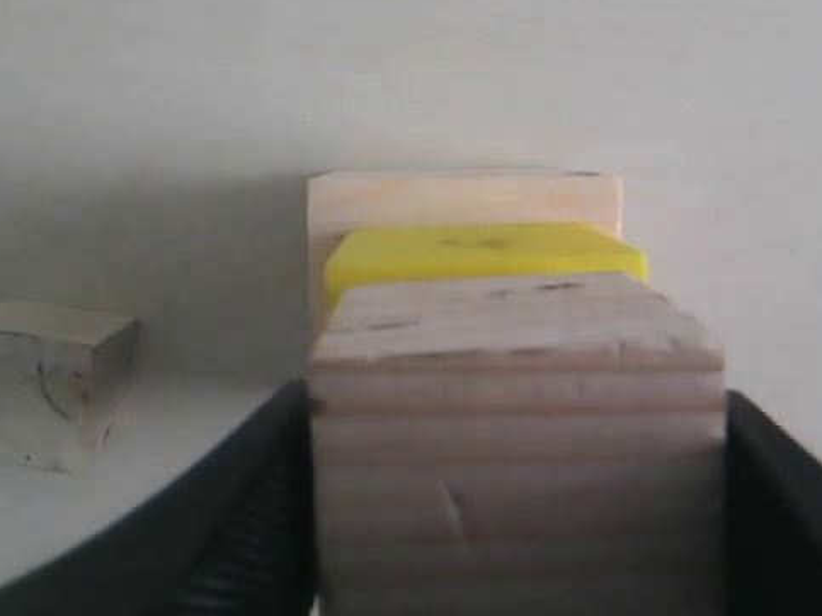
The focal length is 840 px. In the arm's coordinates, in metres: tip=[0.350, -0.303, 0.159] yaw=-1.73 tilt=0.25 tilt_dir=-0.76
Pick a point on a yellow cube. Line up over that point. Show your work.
Yellow cube: pixel (417, 252)
Going straight down, the gripper lands at: (525, 447)
Offset right in the image ~ -0.014 m
Offset up in the image ~ 0.019 m
Image right, in the arm's axes = (cos(yaw), sin(yaw)) = (cos(-1.73), sin(-1.73)) = (-0.159, -0.987)
Image up, in the arm's axes = (-sin(yaw), cos(yaw)) = (0.987, -0.159)
Move = offset right * image right + offset up * image up = -0.014 * (-0.159, -0.987) + 0.019 * (0.987, -0.159) = (0.021, 0.011) m
Target = tip + move = (0.350, -0.303) + (0.021, 0.011) = (0.371, -0.292) m
Length of the move = sqrt(0.021**2 + 0.011**2) = 0.024 m
Lined up before the move (within 0.02 m)? 0.024 >= 0.02, so no
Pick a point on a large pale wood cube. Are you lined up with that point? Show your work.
Large pale wood cube: pixel (50, 365)
Going straight down, the gripper lands at: (525, 447)
Offset right in the image ~ -0.117 m
Offset up in the image ~ -0.027 m, after correcting for the viewing angle (in raw pixels, the point is above the landing spot)
Image right, in the arm's axes = (cos(yaw), sin(yaw)) = (cos(-1.73), sin(-1.73)) = (-0.159, -0.987)
Image up, in the arm's axes = (-sin(yaw), cos(yaw)) = (0.987, -0.159)
Move = offset right * image right + offset up * image up = -0.117 * (-0.159, -0.987) + (-0.027) * (0.987, -0.159) = (-0.008, 0.120) m
Target = tip + move = (0.350, -0.303) + (-0.008, 0.120) = (0.342, -0.183) m
Length of the move = sqrt((-0.008)**2 + 0.120**2) = 0.120 m
Lined up (within 0.02 m)? 0.120 >= 0.02, so no
